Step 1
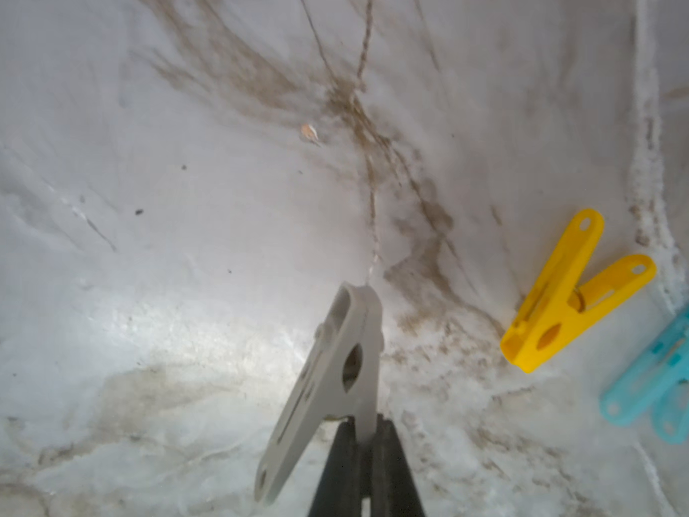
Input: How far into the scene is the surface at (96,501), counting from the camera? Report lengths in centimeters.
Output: 16.0 centimetres.
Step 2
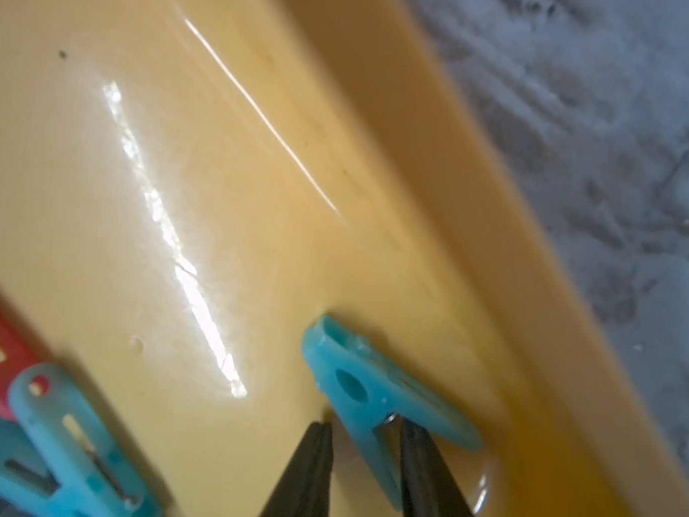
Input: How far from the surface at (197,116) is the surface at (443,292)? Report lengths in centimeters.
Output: 7.4 centimetres.
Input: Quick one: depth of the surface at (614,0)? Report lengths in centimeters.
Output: 7.4 centimetres.
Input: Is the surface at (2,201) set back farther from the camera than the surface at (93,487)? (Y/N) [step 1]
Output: N.
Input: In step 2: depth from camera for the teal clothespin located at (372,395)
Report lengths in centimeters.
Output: 8.9 centimetres.
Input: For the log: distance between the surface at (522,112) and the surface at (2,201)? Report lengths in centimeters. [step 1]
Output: 17.0 centimetres.
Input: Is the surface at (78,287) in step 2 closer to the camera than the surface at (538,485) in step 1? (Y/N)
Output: Y.
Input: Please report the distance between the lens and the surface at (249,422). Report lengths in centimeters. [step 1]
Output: 14.3 centimetres.
